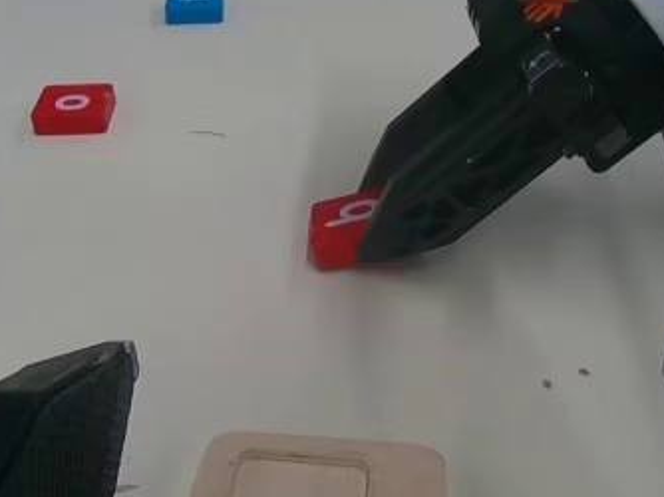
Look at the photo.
Say the depth of the surface at (603, 372). Roughly is fine. Don't use digits.
Answer:
Twenty-three centimetres
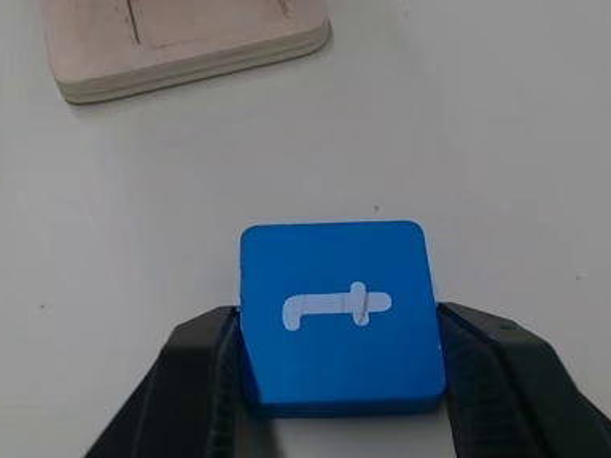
Say the depth of the surface at (416, 333). Roughly is fine. Don't use digits.
Answer:
Nine centimetres
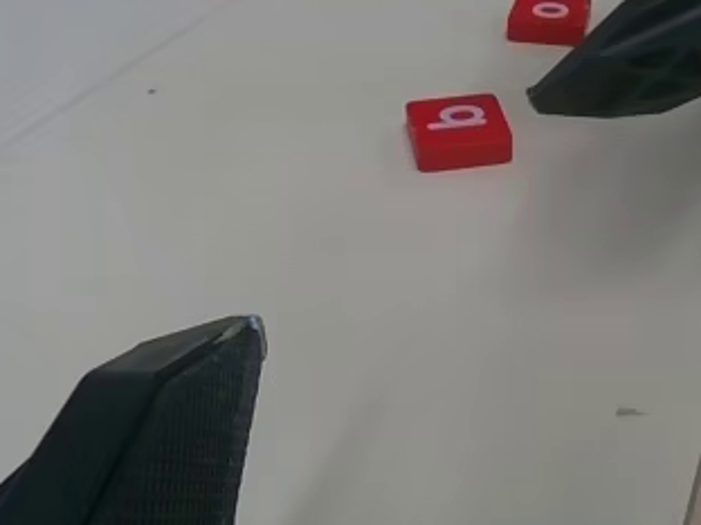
Say the depth of the surface at (174, 440). Roughly is fine. Don't use digits.
Answer:
Eight centimetres
